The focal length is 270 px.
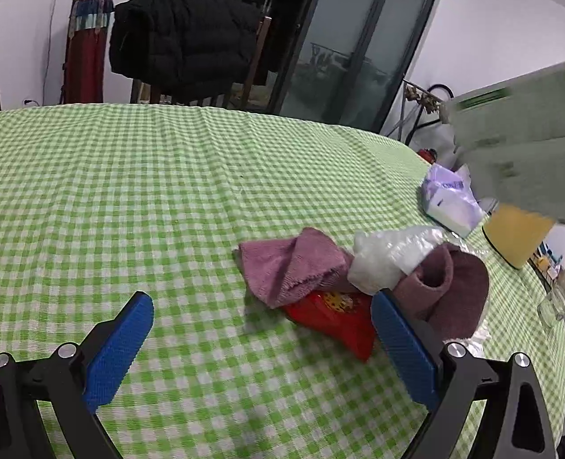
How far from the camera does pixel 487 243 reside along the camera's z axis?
44.5 centimetres

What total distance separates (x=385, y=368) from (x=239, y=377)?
0.113 metres

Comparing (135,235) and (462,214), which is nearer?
(135,235)

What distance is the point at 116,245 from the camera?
0.604ft

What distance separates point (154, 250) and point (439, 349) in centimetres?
19.5

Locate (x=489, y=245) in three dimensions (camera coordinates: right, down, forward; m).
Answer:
(0.424, 0.038, 0.440)

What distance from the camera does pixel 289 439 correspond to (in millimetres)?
127

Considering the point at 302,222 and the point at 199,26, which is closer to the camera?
the point at 302,222

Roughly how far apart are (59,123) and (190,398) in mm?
390

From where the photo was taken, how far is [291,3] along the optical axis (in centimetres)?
210.1

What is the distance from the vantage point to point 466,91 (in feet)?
6.415

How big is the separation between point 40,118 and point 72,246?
0.291 metres

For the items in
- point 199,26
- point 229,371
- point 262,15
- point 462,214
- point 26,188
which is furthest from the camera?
point 262,15

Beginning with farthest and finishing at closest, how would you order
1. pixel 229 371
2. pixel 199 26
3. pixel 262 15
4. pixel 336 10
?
pixel 336 10 > pixel 262 15 > pixel 199 26 > pixel 229 371

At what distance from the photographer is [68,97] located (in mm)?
972

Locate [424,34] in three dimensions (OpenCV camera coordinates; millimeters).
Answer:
(1415, -1822, 1857)

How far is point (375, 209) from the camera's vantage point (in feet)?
1.194

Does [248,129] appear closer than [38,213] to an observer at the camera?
No

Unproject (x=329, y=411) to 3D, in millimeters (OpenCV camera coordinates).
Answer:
(33, 118, 147)

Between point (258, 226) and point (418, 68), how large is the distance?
2.793 meters

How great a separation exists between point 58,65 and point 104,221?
4.924 feet

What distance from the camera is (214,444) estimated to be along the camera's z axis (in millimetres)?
112

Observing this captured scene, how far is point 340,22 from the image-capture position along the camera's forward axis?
5.326 ft
